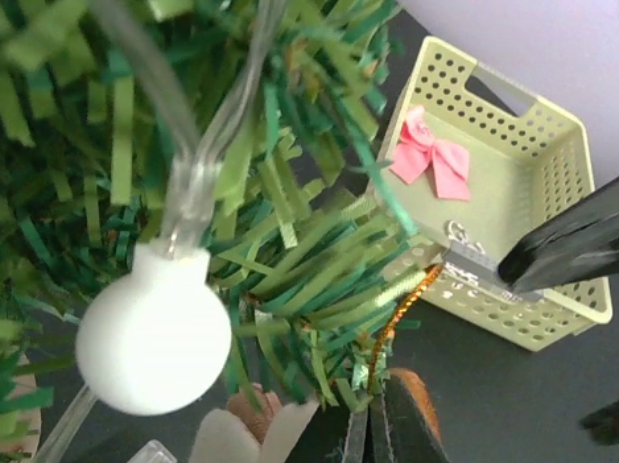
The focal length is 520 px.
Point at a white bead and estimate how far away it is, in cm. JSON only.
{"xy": [155, 338], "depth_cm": 5.2}
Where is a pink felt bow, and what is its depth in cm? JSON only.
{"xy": [419, 148], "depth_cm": 54.9}
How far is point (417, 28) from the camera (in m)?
0.765
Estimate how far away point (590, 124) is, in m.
0.718
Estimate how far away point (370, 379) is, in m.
0.084
